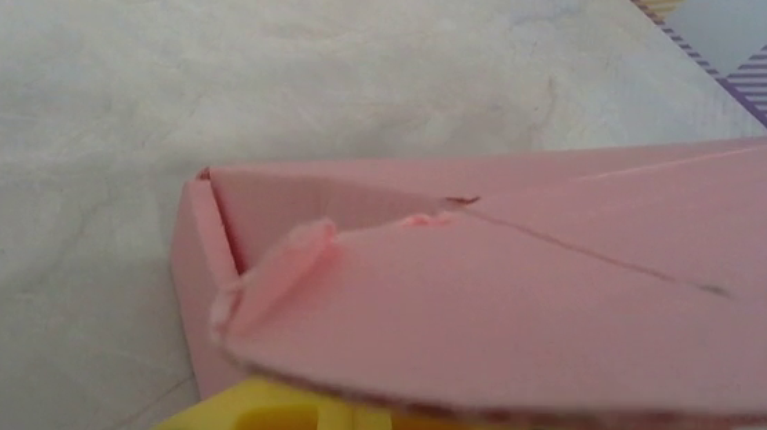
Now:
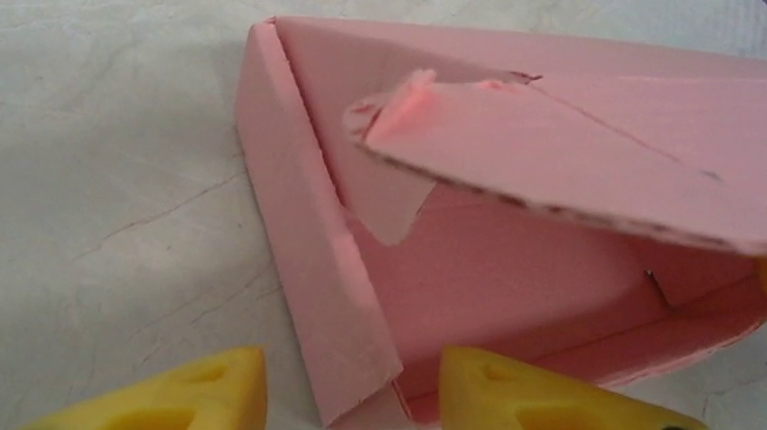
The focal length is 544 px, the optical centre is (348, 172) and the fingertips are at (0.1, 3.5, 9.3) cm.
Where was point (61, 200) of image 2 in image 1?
[15, 411]
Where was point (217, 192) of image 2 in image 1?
[188, 385]
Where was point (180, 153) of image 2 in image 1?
[154, 339]
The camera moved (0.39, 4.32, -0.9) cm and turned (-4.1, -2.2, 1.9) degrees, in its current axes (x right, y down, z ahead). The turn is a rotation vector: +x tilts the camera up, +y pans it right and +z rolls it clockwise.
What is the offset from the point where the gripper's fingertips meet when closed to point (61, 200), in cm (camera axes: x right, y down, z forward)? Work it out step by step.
Same point in image 1: (15, 411)
Lens distortion: small
Without the rotation = (15, 411) rotated by (4.1, 2.2, -1.9) degrees = (59, 371)
Shift in y = 371 − 200 = 171 px
Pixels from centre = 371 − 172 = 199 px
Depth = (focal length × move down − pixels from centre × move ahead) ÷ shift = (544 × 4.32 − 199 × (-0.9)) ÷ 171 = (2350.08 − (-179.1)) ÷ 171 = 2529.18 ÷ 171 = 14.8 cm
Right of the camera = (x − centre x) × depth ÷ focal length = (61 − 348) × 14.8 ÷ 544 = -7.8 cm
Down from the camera = (y − centre y) × depth ÷ focal length = (200 − 172) × 14.8 ÷ 544 = 0.8 cm
From the fingertips = (right, down, depth) − fingertips = (-7.8, 0.8, 14.8) − (0.1, 3.5, 9.3) = (-7.9, -2.7, 5.5) cm
Between the fingers? no
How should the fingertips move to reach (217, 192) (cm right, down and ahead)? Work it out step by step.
Same point in image 1: (188, 385)
Lens distortion: small
Without the rotation = (188, 385) rotated by (4.1, 2.2, -1.9) degrees = (220, 344)
Shift in y = 344 − 192 = 152 px
Pixels from centre = 344 − 172 = 172 px
Depth = (focal length × move down − pixels from centre × move ahead) ÷ shift = (544 × 4.32 − 172 × (-0.9)) ÷ 152 = (2350.08 − (-154.8)) ÷ 152 = 2504.88 ÷ 152 = 16.5 cm
Right of the camera = (x − centre x) × depth ÷ focal length = (217 − 348) × 16.5 ÷ 544 = -4.0 cm
Down from the camera = (y − centre y) × depth ÷ focal length = (192 − 172) × 16.5 ÷ 544 = 0.6 cm
From the fingertips = (right, down, depth) − fingertips = (-4.0, 0.6, 16.5) − (0.1, 3.5, 9.3) = (-4.1, -2.9, 7.2) cm
Between the fingers? no
